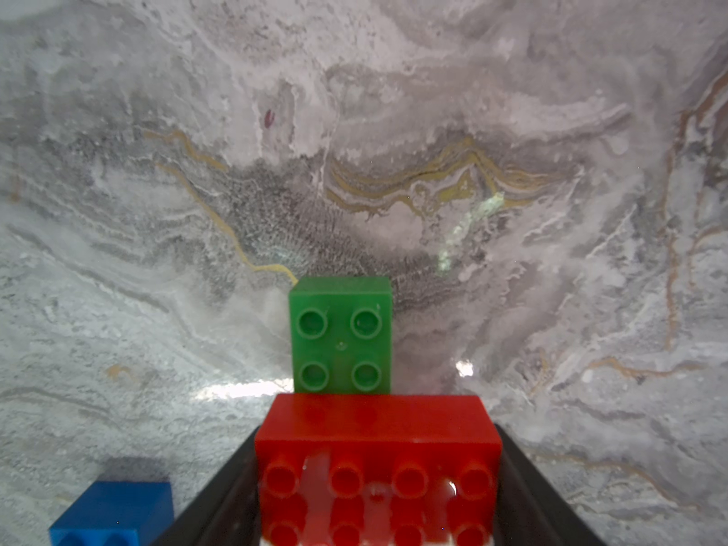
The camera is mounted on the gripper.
### Starting at the red brick at (378, 477) in the picture, which horizontal direction leads away from the blue brick at (112, 513), left or right?
right

### Suppose a depth sensor's output is colored so far things are bright and near things are dark. Which of the blue brick at (112, 513) or the red brick at (378, 477) shows up darker?
the red brick

### Dragging a cursor across the photo from the right edge to the left edge, which would it pass first, the small green brick at (341, 335) or the blue brick at (112, 513)?
the small green brick

### Tearing strips off a print of this image starting at its top, which of the red brick at (378, 477) or the small green brick at (341, 335) is torn away first?
the small green brick

